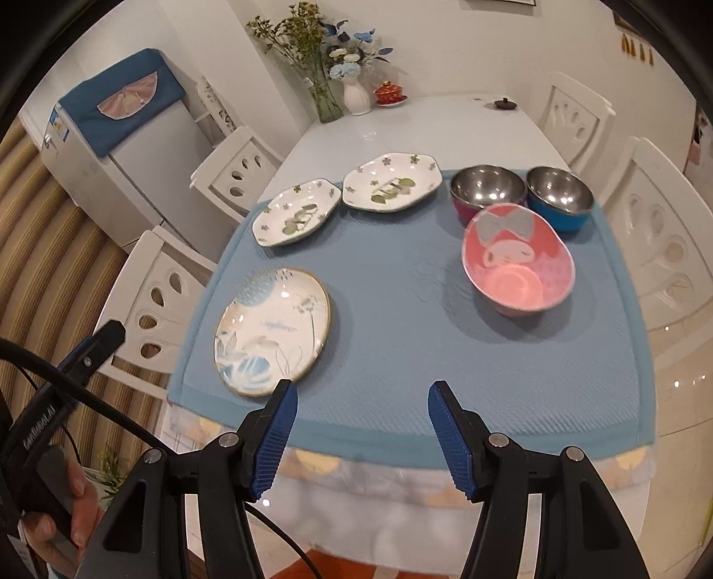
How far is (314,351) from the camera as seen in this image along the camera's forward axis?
12.95 inches

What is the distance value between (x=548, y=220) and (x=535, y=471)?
36.8 centimetres

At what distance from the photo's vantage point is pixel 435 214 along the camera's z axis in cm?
41.2

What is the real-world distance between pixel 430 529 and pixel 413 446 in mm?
100

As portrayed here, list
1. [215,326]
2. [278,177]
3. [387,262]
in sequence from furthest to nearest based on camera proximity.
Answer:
1. [278,177]
2. [215,326]
3. [387,262]

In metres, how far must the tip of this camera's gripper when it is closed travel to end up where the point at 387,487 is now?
0.195

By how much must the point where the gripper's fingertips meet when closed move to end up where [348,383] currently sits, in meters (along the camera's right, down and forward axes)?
(-0.013, 0.045, 0.192)

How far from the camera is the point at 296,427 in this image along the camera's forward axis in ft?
1.022

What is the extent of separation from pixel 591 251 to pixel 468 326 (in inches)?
9.32

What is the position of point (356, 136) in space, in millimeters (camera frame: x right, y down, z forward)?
(-6, -531, 688)

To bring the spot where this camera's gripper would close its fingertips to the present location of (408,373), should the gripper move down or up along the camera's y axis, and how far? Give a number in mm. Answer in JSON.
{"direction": "down", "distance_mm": 30}

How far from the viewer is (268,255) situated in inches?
19.31

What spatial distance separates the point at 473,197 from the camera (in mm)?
374

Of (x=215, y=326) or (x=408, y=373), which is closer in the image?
(x=408, y=373)

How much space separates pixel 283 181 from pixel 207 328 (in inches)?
17.50

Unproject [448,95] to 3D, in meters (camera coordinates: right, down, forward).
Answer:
(0.334, -0.814, 0.727)

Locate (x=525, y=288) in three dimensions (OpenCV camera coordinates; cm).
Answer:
(21.2, -3.4, 30.2)

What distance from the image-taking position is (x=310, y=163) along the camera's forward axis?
668 mm

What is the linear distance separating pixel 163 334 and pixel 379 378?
19.42 inches

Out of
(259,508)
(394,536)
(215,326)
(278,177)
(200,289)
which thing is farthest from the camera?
(278,177)

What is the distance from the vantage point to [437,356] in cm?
30.4

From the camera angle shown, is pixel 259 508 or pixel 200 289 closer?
pixel 259 508

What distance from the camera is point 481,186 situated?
1.194 feet

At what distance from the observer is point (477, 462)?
0.067 m

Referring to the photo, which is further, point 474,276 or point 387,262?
point 387,262

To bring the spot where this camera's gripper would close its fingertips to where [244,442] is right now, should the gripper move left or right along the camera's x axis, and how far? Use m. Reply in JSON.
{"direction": "left", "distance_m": 0.037}

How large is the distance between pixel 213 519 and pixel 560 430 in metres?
0.309
